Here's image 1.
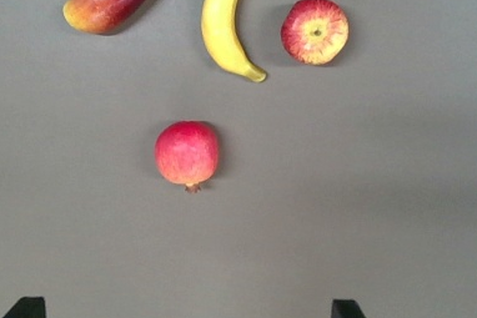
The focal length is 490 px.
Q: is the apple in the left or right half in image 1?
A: right
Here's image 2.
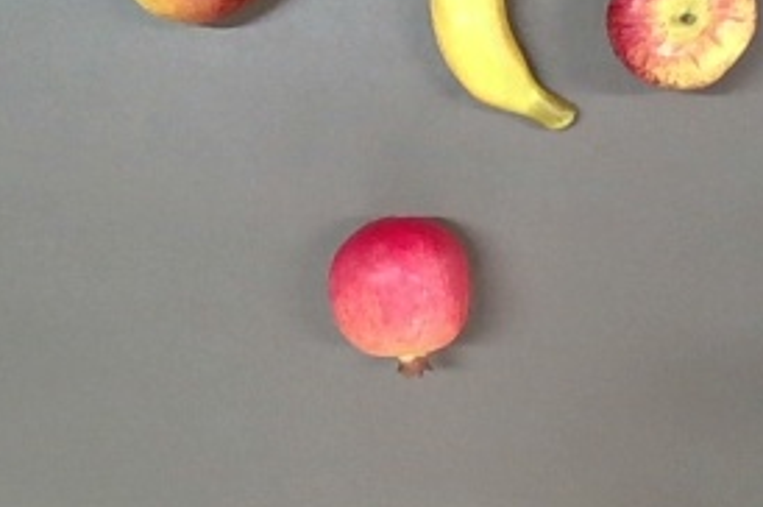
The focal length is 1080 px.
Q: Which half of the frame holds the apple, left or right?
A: right
